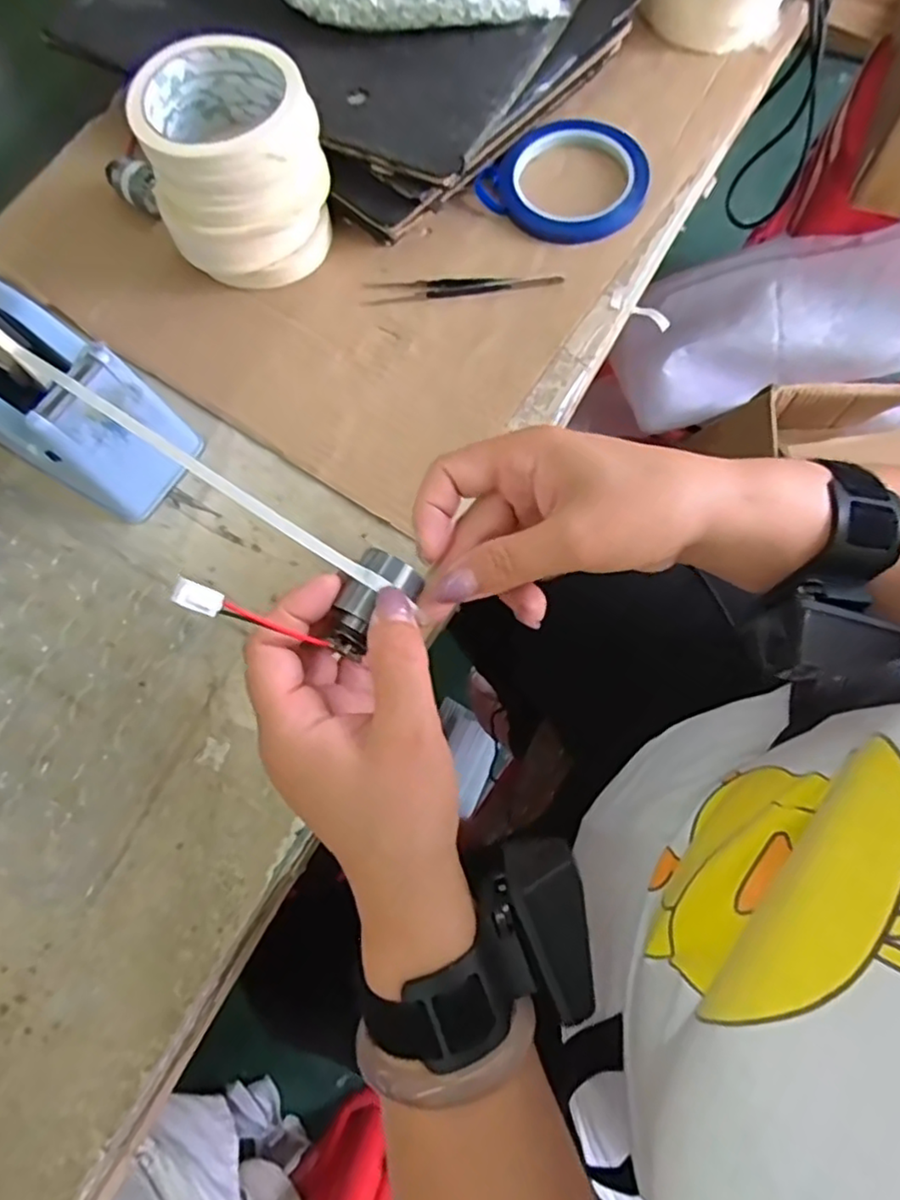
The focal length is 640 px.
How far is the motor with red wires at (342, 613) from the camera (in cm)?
23.7
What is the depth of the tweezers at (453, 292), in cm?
43.4
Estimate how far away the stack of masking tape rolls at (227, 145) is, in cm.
40.9
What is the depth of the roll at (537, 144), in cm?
45.0
